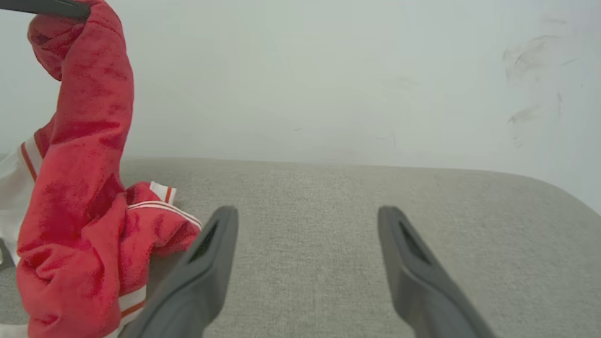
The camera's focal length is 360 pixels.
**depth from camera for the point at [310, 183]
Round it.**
The camera is 38 cm from the point at [310, 183].

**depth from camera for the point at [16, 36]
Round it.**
The camera is 55 cm from the point at [16, 36].

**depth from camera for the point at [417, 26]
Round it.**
The camera is 53 cm from the point at [417, 26].

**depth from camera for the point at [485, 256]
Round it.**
The camera is 28 cm from the point at [485, 256].

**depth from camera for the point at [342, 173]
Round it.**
The camera is 41 cm from the point at [342, 173].

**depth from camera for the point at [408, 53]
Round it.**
The camera is 54 cm from the point at [408, 53].

